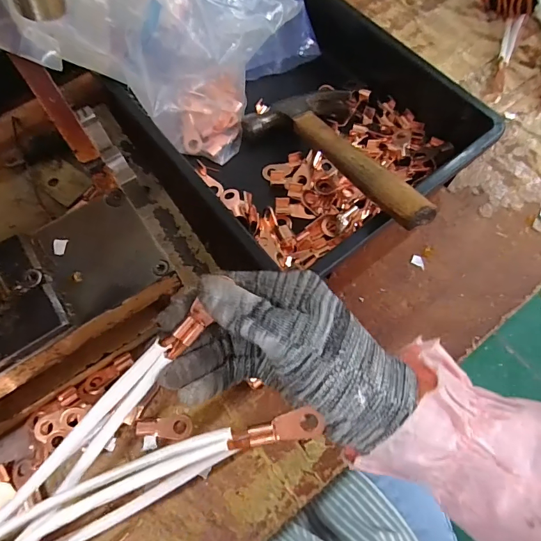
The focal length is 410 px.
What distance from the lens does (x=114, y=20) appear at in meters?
0.357

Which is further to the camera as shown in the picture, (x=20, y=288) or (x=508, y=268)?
(x=508, y=268)

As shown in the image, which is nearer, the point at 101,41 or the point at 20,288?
the point at 20,288

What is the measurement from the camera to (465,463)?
20.0cm

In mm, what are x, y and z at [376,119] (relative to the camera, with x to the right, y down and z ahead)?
(111, -157, 425)

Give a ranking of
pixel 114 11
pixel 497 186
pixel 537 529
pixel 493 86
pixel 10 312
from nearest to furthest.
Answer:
pixel 537 529, pixel 10 312, pixel 114 11, pixel 497 186, pixel 493 86

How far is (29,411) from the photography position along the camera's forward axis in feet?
1.055

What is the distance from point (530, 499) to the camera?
19.4cm

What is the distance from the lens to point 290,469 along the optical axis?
311 mm

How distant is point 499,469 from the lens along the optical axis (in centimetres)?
19.6

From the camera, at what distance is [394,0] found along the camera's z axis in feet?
1.649

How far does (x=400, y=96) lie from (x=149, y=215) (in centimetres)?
30.1

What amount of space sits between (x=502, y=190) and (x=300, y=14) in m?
0.276

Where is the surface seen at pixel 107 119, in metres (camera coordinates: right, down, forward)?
(-0.166, -0.153, 0.416)

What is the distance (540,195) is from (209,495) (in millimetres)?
401

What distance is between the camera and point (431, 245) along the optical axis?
37.9 centimetres

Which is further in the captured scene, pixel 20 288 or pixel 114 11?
pixel 114 11

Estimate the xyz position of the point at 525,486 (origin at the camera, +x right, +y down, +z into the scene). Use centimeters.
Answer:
(12.2, 10.4, 19.6)

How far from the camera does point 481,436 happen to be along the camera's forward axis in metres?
0.201

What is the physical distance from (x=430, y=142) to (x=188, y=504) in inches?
15.33

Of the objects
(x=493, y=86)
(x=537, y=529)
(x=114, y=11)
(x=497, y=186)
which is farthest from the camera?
(x=493, y=86)

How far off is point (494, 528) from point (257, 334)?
14.8cm

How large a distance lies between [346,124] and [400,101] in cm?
7.4
